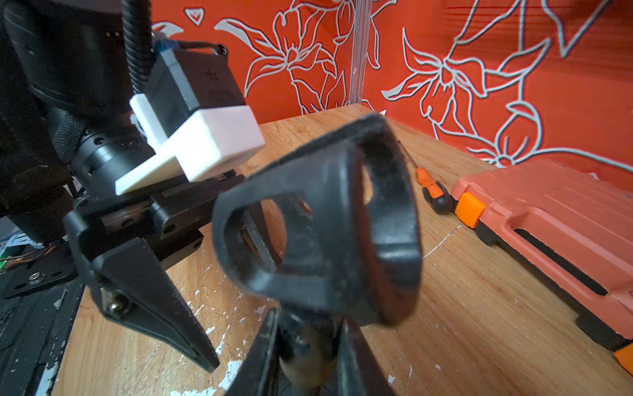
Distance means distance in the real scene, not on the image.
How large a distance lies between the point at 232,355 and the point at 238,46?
65.9 centimetres

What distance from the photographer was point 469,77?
1.629 ft

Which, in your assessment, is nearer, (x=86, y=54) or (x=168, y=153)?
(x=168, y=153)

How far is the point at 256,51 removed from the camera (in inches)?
24.80

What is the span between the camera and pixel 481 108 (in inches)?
19.26

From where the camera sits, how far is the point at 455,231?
1.081 ft

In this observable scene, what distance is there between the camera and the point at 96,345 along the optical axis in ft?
0.74

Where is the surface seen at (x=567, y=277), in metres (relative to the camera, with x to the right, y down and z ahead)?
(0.263, 0.080, 0.225)

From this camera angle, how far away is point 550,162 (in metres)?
0.35

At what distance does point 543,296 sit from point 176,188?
386 mm

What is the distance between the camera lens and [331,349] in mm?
71

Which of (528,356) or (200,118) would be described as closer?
(200,118)

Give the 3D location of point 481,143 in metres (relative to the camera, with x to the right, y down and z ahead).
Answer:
(0.394, -0.106, 0.506)

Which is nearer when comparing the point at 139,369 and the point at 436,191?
the point at 139,369

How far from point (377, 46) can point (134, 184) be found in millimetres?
786

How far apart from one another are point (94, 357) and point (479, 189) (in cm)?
48.6

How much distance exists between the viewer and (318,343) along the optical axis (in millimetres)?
69

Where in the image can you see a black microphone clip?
(325, 233)
